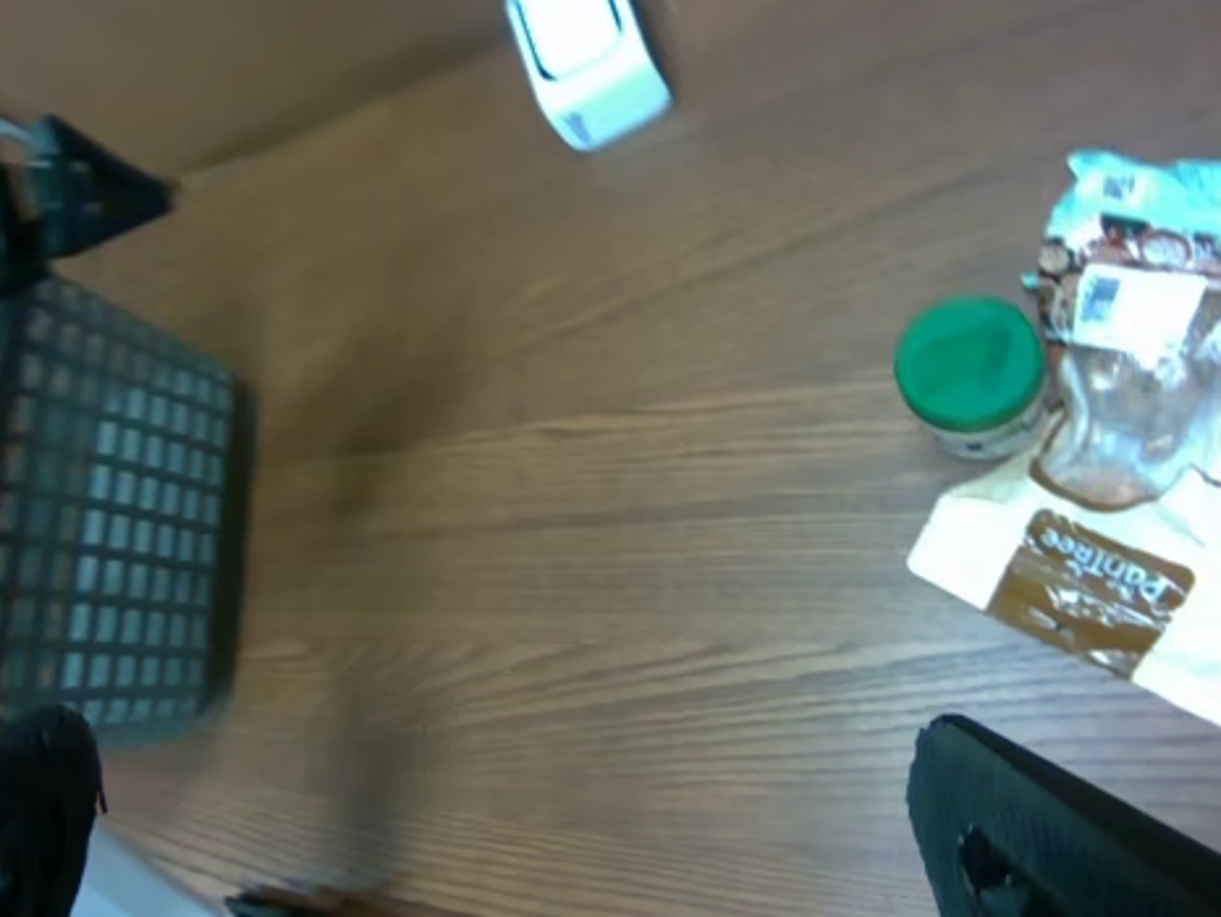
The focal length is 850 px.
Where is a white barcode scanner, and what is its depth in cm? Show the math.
Pixel: (590, 51)
Endpoints: (526, 73), (646, 26)
Size in the image = √((646 − 526)² + (73 − 26)²) = 129 px
Physical size ≈ 9.5 cm
Distance from the camera = focal length × physical size ÷ size in the image = 850 × 9.5 ÷ 129 = 62.6 cm
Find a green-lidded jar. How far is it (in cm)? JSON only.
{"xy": [968, 370], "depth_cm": 40.9}
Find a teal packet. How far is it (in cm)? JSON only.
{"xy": [1214, 197], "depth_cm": 41.8}
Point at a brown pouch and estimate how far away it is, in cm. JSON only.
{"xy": [1096, 582], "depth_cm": 40.9}
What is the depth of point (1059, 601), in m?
0.419
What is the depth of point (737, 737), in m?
0.509
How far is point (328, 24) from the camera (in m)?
0.787
